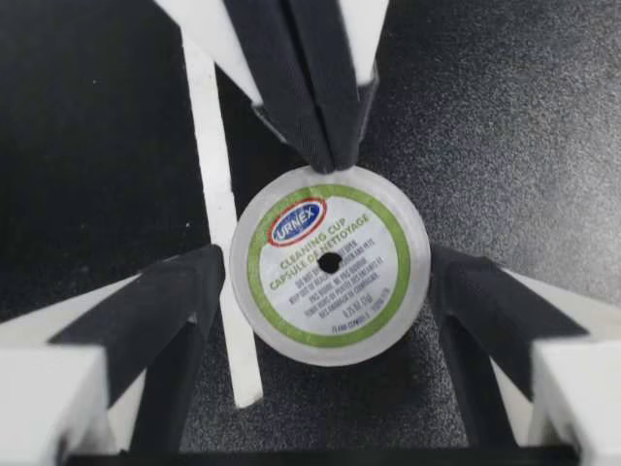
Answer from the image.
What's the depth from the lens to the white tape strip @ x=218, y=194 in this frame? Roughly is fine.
8 inches

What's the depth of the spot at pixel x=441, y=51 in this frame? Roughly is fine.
7 inches

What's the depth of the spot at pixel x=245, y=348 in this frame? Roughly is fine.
8 inches

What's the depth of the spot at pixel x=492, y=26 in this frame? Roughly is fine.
7 inches

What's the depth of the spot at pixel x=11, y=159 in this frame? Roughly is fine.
8 inches

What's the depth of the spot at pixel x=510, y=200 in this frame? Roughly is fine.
7 inches

